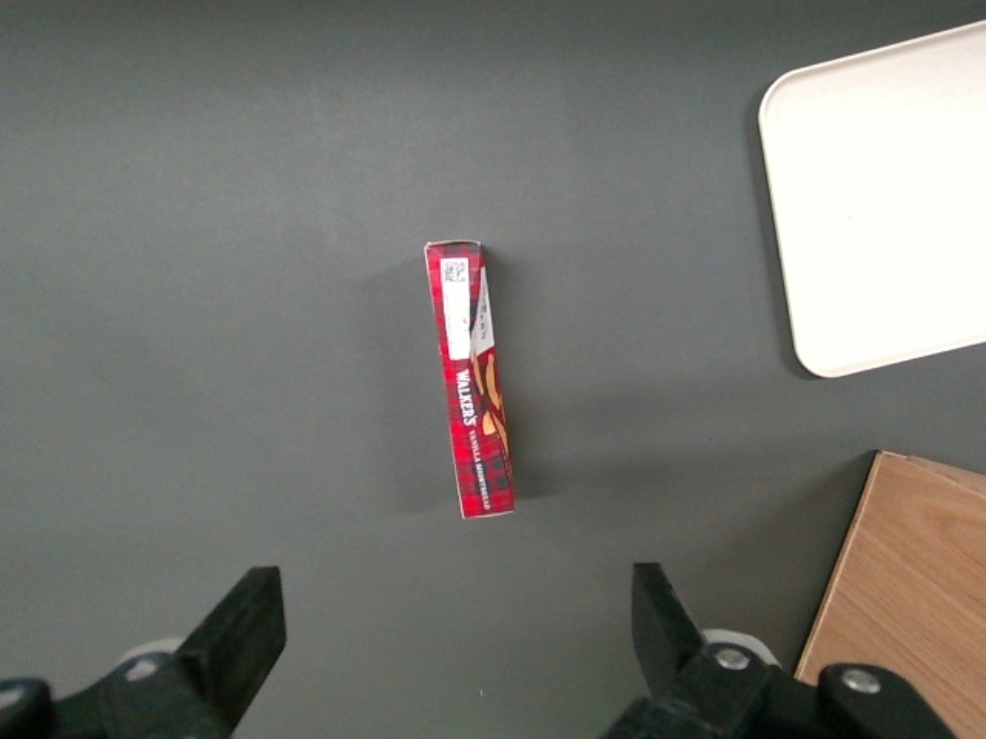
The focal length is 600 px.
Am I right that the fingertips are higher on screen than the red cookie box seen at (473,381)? no
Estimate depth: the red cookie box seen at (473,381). about 17 inches
